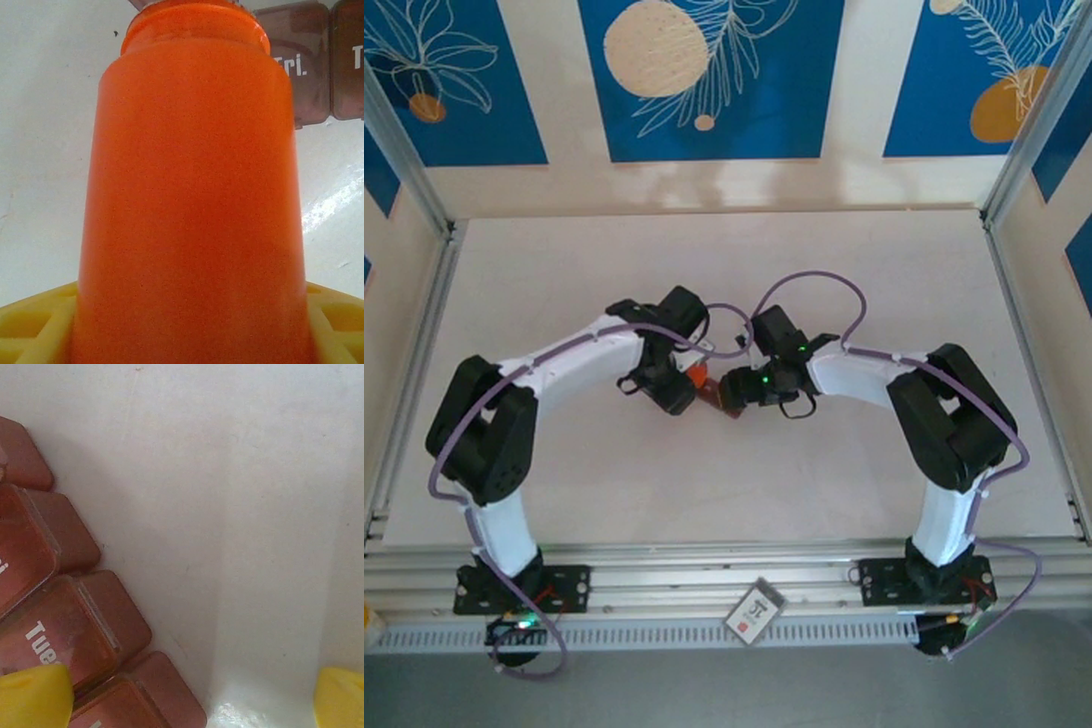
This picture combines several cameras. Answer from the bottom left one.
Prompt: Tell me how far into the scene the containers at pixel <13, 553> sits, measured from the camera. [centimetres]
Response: Looks like 9.5cm.

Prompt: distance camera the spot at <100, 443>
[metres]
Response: About 0.110m from the camera.

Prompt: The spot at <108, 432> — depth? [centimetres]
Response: Roughly 10.9cm.

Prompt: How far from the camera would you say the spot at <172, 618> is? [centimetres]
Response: It's 10.6cm away.

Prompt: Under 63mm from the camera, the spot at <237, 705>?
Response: No

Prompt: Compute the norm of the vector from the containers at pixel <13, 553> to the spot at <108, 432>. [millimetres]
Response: They're about 44mm apart.

